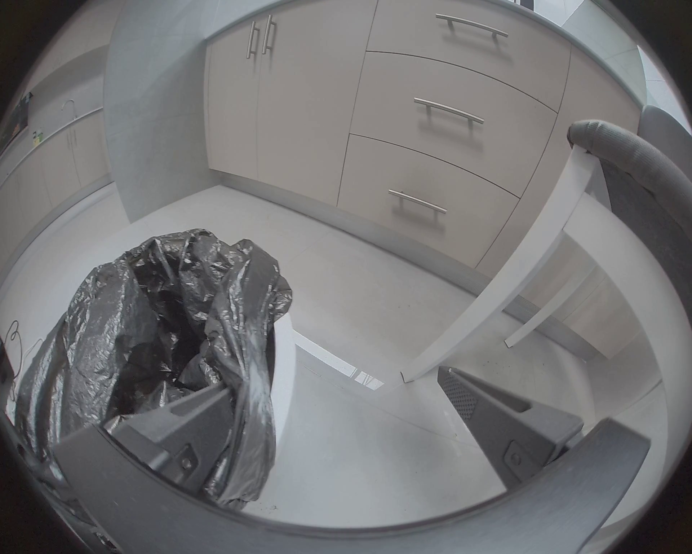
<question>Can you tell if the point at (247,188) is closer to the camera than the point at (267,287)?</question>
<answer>No.</answer>
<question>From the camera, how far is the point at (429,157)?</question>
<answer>~37.2 centimetres.</answer>
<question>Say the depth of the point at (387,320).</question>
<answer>~44.1 centimetres.</answer>
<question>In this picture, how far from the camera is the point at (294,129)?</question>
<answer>~47.1 centimetres.</answer>
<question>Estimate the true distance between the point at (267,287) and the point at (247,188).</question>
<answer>~93.1 centimetres.</answer>
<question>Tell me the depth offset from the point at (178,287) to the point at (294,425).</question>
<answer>~10.7 centimetres.</answer>
